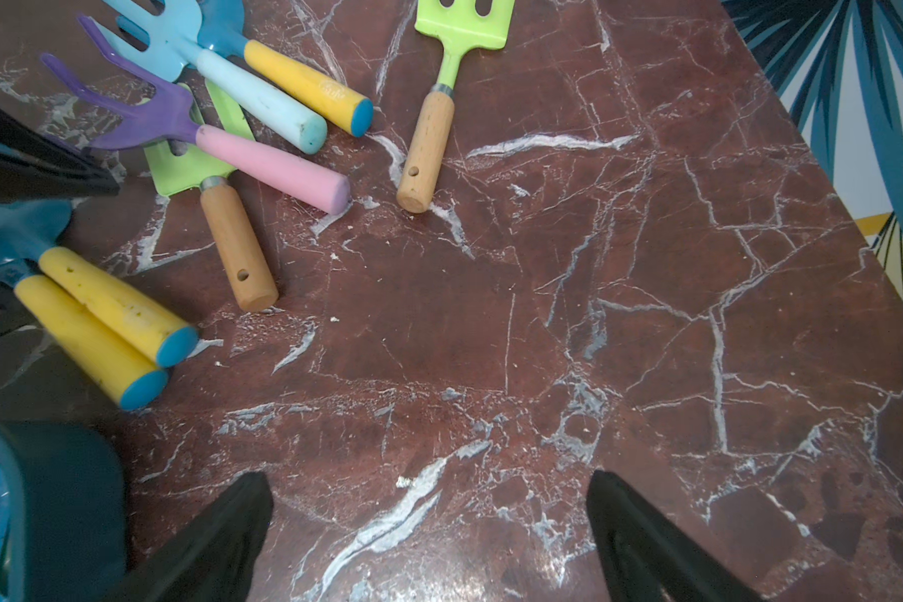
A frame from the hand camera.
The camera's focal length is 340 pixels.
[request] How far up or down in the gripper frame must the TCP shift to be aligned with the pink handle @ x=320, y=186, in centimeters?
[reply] Up 4.9 centimeters
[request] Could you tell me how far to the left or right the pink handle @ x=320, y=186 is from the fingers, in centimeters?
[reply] Left 7.0 centimeters
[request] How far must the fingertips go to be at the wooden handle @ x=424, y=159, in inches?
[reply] 7.2 inches
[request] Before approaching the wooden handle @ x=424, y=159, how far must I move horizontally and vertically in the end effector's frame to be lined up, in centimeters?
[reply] Left 0.4 centimeters / up 6.3 centimeters
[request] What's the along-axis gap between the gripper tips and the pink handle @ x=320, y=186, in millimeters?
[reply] 159 millimeters
